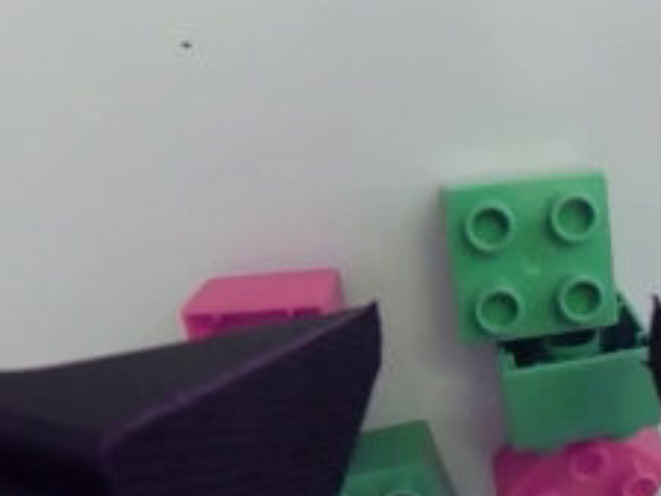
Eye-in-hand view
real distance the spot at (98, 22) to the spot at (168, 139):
1.3 inches
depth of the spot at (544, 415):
4.8 inches
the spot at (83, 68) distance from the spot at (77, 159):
0.9 inches
